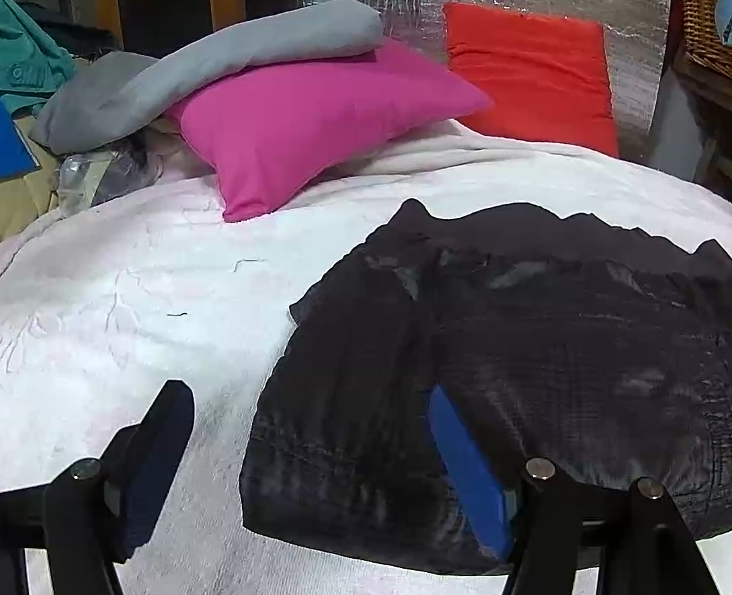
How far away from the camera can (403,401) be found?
0.616ft

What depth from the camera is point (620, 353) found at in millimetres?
202

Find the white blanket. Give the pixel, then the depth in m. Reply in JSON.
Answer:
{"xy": [107, 329], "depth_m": 0.297}

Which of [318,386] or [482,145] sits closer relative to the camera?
[318,386]

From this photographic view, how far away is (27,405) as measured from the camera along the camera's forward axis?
0.229 meters

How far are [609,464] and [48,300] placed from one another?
1.548ft

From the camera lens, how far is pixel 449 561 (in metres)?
0.157

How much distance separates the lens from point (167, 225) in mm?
431

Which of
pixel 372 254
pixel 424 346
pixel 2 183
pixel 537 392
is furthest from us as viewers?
pixel 2 183

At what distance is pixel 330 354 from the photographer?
21.3cm

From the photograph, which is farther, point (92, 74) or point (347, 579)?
point (92, 74)

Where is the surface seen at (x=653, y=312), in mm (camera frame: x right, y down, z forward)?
(200, 13, 234)

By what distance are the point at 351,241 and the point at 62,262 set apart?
333 millimetres

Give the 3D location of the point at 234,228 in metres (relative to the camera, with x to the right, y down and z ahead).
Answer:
(-0.137, -0.072, 0.415)

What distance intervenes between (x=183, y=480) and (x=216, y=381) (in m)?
0.076

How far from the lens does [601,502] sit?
0.234 feet

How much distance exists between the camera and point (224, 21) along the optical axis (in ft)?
2.383

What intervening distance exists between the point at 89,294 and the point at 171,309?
0.341ft
